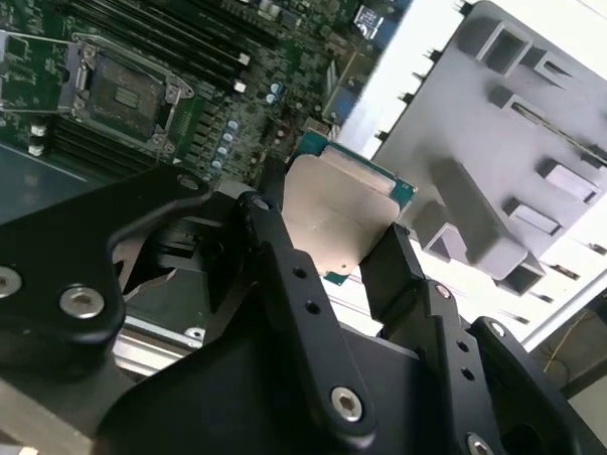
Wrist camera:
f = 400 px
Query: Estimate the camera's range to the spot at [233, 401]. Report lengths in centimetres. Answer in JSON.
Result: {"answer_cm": 6.2}
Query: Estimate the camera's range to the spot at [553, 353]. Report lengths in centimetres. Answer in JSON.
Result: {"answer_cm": 167.2}
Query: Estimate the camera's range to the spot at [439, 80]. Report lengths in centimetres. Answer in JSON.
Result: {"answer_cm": 33.9}
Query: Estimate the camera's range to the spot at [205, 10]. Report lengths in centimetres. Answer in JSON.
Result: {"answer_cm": 30.4}
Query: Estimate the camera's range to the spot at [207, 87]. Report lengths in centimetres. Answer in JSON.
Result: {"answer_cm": 33.6}
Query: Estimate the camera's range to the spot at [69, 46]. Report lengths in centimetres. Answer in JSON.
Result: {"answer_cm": 30.9}
